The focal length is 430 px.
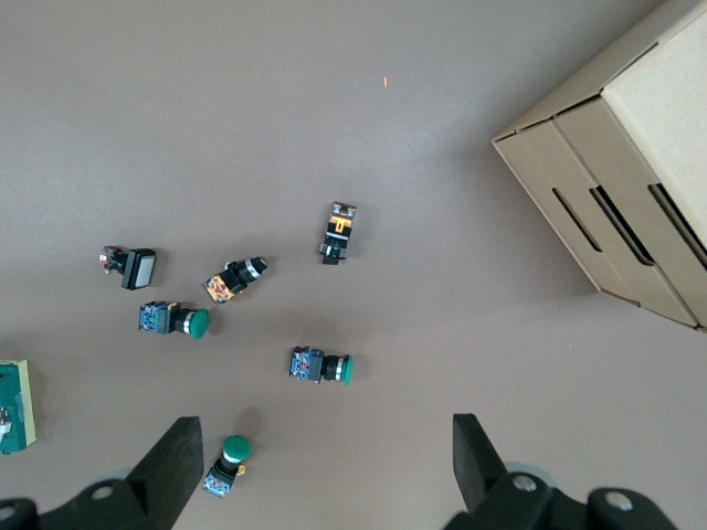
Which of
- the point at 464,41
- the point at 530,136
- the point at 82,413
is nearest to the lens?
the point at 530,136

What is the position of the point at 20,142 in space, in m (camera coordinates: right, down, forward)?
(-0.422, -0.156, 0.533)

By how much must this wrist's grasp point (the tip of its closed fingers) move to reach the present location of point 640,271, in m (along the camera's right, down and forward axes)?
(0.282, -0.056, 0.241)

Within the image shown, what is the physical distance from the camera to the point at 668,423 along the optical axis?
58.0 cm

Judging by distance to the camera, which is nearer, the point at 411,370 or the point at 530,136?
the point at 530,136

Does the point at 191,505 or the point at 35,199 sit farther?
the point at 191,505

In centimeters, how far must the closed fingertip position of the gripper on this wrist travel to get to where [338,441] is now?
46.5

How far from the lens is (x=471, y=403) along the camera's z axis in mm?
580

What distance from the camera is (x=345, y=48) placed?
1.671 ft

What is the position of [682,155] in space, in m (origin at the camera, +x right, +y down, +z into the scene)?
(0.216, -0.074, 0.281)

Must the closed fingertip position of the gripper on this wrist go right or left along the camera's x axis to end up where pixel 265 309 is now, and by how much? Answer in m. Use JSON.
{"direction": "left", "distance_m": 0.108}

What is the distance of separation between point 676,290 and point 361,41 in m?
0.423

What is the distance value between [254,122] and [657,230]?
17.15 inches

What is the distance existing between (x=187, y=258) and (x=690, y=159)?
20.54 inches

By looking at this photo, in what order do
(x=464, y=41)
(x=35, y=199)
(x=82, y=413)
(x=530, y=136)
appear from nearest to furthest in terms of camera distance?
1. (x=530, y=136)
2. (x=464, y=41)
3. (x=35, y=199)
4. (x=82, y=413)

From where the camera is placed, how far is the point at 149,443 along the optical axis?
59.6cm

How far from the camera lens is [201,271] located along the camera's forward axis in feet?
1.822

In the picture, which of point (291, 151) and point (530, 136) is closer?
point (530, 136)

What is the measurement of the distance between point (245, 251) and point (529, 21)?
443mm

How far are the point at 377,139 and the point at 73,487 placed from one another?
0.646 meters

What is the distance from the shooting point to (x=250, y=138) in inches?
20.77

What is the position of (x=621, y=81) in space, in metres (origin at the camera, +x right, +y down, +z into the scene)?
(0.173, -0.121, 0.276)

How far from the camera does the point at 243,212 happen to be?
1.779 ft

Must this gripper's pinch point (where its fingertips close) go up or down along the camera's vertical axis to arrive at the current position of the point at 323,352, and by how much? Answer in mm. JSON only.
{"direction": "down", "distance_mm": 54}

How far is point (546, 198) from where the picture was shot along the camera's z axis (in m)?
0.494

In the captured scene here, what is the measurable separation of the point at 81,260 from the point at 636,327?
73.6cm

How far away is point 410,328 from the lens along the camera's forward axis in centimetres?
56.4
